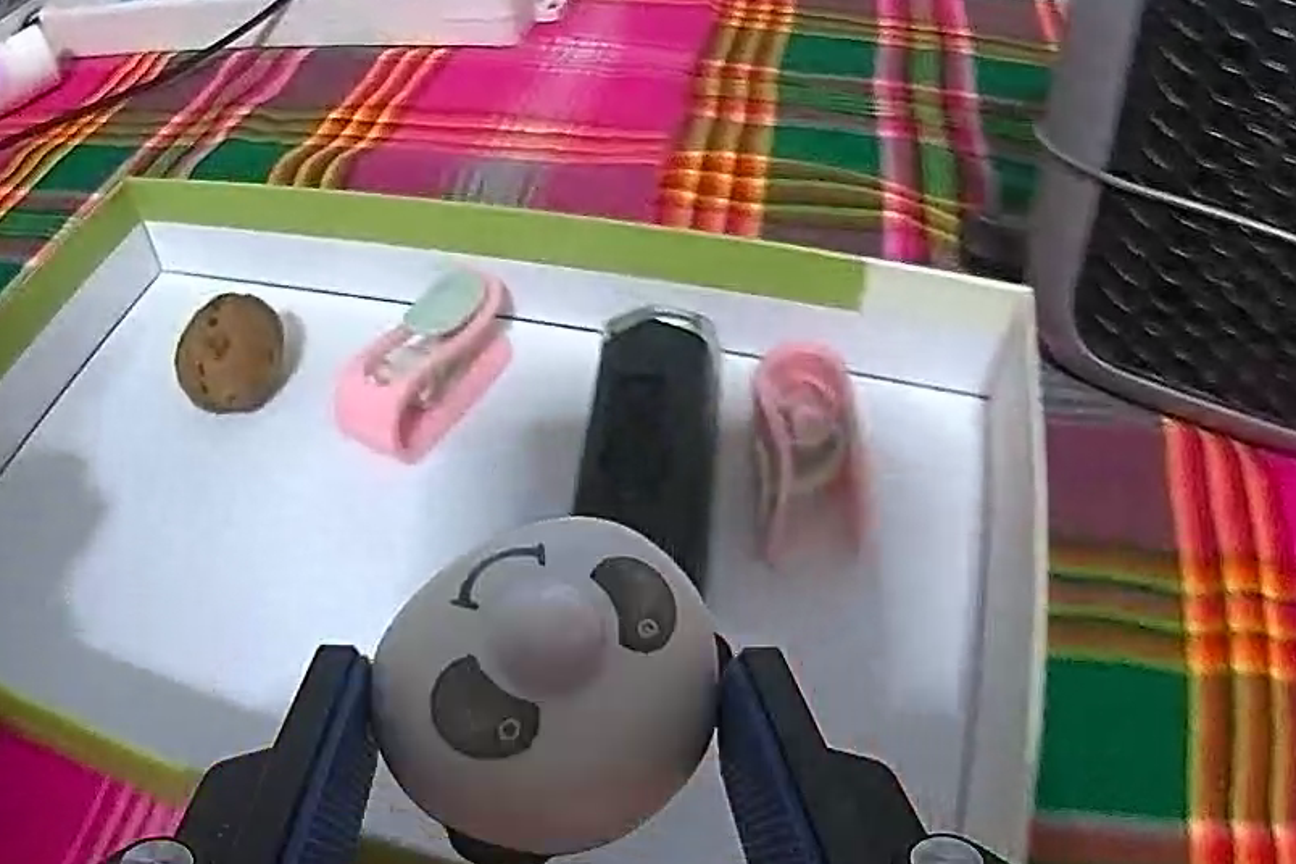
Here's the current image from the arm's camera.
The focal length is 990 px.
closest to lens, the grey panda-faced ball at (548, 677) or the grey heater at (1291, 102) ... the grey panda-faced ball
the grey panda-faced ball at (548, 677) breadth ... 4 centimeters
